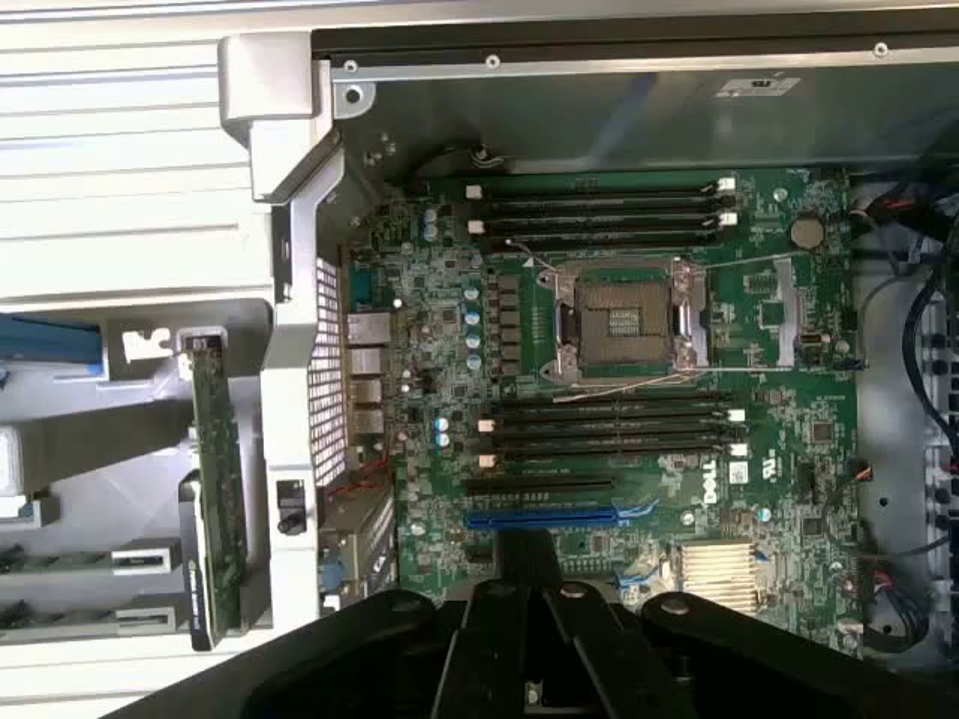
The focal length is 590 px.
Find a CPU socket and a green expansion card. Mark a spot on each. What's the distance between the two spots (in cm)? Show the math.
CPU socket: pixel (627, 313), depth ≈ 35.5 cm
Green expansion card: pixel (212, 490), depth ≈ 30.8 cm
Offset in the image plane ≈ 24.9 cm
Depth offset = 35.5 − 30.8 = 4.7 cm
Total distance = √(offset in the image plane² + depth offset²) = √(24.9² + 4.7²) = 25.3 cm
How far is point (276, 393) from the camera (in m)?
0.207
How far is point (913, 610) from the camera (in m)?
0.358
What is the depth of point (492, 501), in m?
0.359
